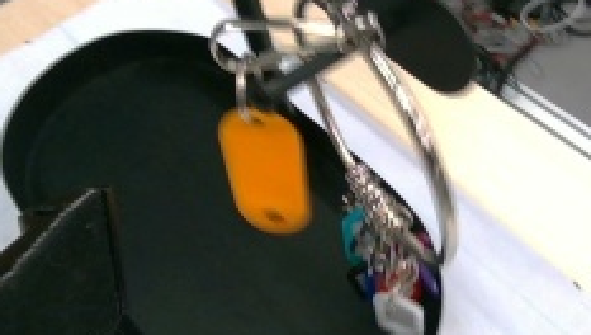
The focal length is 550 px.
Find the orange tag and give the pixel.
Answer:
[267,171]

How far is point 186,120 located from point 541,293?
0.23 meters

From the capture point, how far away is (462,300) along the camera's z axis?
0.28 meters

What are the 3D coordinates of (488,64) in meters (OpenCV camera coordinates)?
(0.435, -0.231, 1.231)

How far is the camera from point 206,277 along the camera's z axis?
29.7cm

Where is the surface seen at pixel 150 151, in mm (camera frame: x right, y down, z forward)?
(-90, -10, 351)

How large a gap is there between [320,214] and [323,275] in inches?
1.40

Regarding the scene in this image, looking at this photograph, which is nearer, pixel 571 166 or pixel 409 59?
pixel 409 59

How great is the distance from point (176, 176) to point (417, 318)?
0.571 feet

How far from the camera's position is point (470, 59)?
0.390 ft

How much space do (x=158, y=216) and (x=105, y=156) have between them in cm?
6.2

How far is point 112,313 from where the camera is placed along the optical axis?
8.9 cm

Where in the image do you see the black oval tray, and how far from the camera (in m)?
(163, 300), 0.293 m

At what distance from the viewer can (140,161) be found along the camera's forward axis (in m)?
0.35

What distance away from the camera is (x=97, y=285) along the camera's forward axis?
0.09m

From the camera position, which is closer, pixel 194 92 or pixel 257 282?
pixel 257 282

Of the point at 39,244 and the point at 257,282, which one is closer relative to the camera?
the point at 39,244

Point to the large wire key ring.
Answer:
(404, 153)

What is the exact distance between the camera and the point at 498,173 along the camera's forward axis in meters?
0.33

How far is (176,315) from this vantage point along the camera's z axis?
11.30 inches
